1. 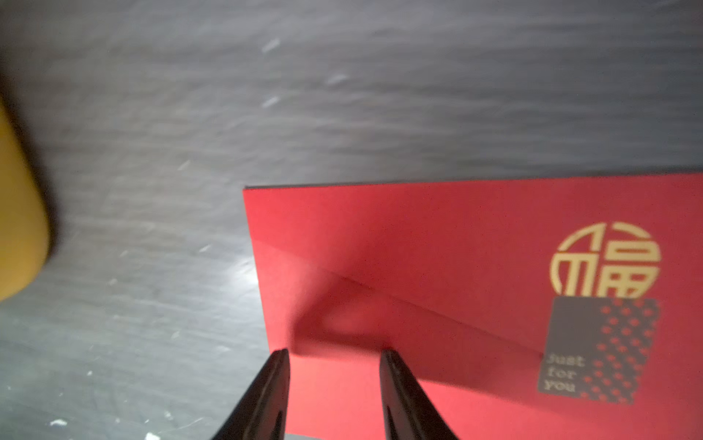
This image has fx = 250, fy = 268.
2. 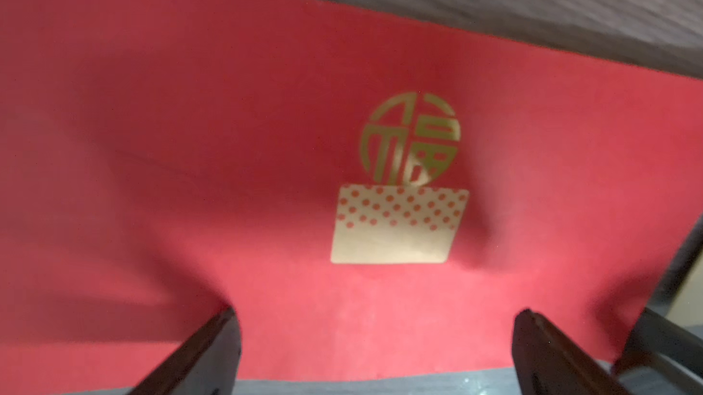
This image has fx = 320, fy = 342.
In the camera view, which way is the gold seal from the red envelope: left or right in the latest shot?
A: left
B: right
B
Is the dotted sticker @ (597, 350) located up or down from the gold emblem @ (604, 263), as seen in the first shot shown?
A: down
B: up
A
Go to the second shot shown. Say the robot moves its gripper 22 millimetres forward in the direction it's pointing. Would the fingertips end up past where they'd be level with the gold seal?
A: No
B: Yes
B
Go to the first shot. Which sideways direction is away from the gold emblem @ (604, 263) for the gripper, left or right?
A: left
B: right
A
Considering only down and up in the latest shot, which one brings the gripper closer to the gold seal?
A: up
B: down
A
